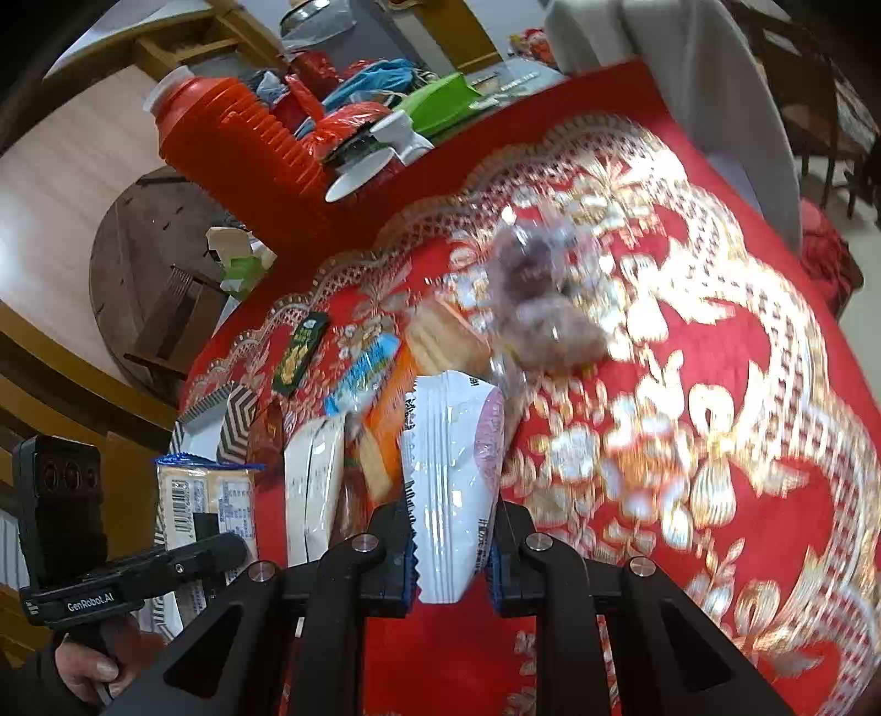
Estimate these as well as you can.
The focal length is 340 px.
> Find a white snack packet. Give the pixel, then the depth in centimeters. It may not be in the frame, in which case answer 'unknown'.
x=449, y=485, 7.8cm
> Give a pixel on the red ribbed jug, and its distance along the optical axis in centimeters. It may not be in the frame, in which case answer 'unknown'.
x=237, y=149, 23.1cm
